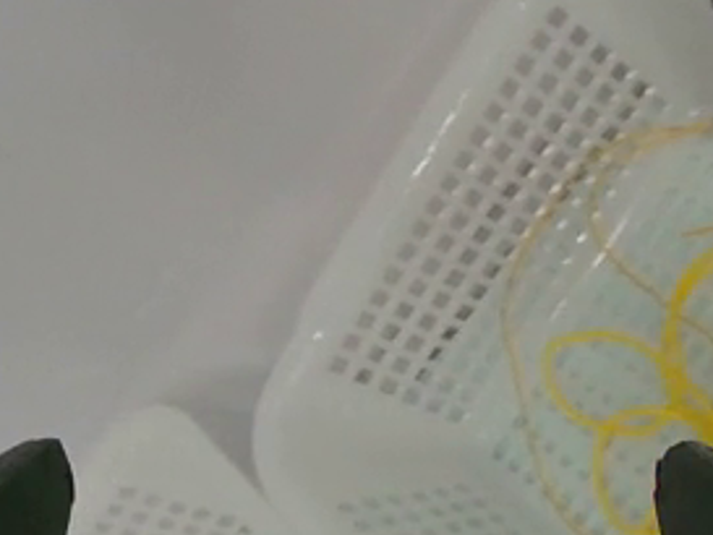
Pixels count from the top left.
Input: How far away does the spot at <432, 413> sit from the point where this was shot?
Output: 17.2 inches.
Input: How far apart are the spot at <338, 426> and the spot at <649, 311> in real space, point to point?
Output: 5.3 inches.
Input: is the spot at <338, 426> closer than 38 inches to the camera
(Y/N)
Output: Y.
